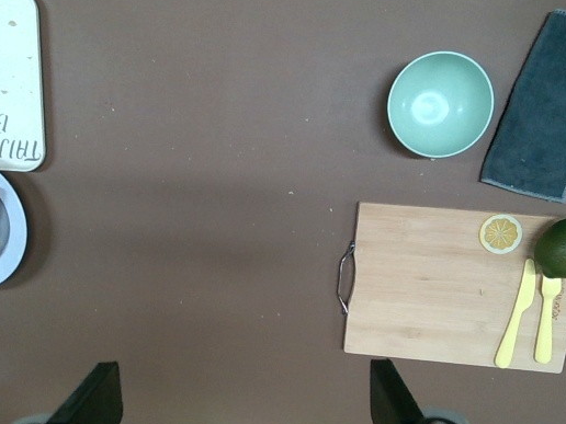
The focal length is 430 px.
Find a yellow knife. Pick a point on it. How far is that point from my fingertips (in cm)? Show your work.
Where the fingertips would meet: pixel (246, 367), depth: about 16.4 cm
Yellow knife: pixel (524, 299), depth: about 61.4 cm
Forward = object depth - fingertip depth = 61.4 - 16.4 = 45.0 cm
Right of the fingertips: about 37.6 cm
Down from the fingertips: about 6.7 cm
Total distance = sqrt(forward^2 + right^2 + down^2) = sqrt(45.0^2 + 37.6^2 + 6.7^2) = 59.0 cm
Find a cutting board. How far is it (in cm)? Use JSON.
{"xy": [433, 298], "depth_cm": 62.7}
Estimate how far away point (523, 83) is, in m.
0.571
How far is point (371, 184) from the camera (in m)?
0.617
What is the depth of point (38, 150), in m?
0.646
